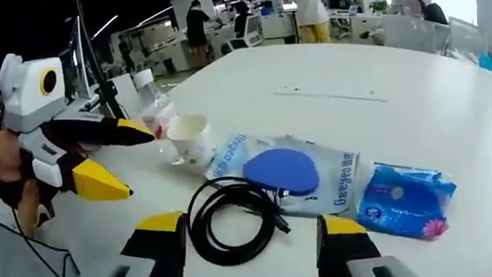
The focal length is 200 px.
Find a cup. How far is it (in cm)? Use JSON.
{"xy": [189, 139], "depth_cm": 26.2}
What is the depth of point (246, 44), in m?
2.815
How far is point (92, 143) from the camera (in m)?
0.174
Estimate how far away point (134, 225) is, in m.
0.243
